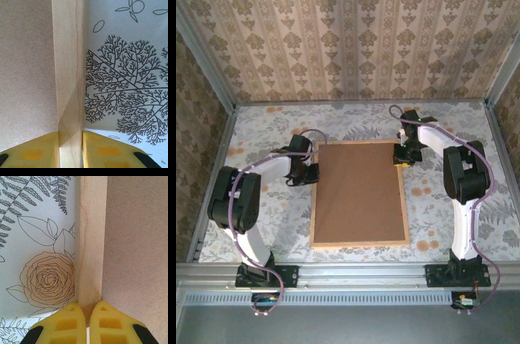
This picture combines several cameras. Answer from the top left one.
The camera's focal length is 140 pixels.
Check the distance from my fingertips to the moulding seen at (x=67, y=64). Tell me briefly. 4.9 cm.
